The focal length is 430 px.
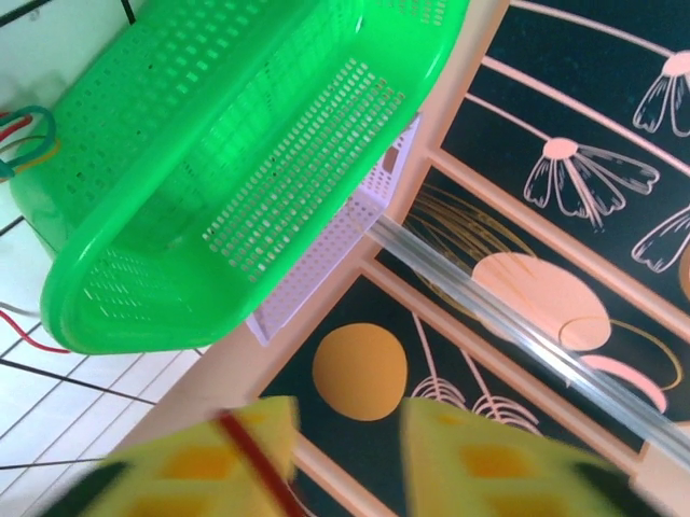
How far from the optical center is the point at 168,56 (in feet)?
0.696

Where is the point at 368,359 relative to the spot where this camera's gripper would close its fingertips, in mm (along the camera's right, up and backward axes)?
(46, -150, -708)

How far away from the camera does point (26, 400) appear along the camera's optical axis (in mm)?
375

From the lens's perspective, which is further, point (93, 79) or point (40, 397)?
point (40, 397)

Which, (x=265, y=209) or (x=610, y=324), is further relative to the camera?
(x=610, y=324)

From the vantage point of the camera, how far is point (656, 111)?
1.373ft

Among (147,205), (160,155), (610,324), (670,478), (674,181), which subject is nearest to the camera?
(160,155)

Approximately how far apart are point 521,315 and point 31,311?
778mm

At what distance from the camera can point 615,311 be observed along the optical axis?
65.8cm

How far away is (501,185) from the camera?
2.030ft

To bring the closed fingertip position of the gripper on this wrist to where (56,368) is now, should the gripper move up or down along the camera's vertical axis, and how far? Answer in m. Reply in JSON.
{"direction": "down", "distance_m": 0.064}

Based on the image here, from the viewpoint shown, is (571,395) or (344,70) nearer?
(344,70)

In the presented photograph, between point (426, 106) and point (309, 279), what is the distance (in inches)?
12.64

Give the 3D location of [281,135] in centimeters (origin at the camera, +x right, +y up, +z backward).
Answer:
(-6.1, 12.6, -42.7)

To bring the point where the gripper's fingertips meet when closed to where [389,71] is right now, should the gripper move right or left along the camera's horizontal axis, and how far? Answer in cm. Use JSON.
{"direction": "right", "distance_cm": 4.6}

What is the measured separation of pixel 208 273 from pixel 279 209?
92 millimetres

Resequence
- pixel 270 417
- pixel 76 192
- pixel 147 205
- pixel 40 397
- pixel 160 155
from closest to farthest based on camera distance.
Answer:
pixel 270 417 < pixel 160 155 < pixel 76 192 < pixel 147 205 < pixel 40 397

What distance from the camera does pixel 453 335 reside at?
83.6 centimetres

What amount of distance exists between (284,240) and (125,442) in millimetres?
498

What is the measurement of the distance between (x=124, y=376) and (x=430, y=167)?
530 millimetres

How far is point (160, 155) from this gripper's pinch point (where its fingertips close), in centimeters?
13.6

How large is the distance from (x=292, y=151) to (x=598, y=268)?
47.7cm

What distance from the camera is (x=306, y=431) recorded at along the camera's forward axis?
0.740 m

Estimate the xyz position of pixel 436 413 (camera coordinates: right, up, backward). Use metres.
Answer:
(0.018, -0.029, -0.082)

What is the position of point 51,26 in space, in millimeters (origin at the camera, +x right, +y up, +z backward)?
(-138, 111, -201)

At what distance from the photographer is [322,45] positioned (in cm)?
39.9

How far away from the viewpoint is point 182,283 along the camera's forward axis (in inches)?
15.28
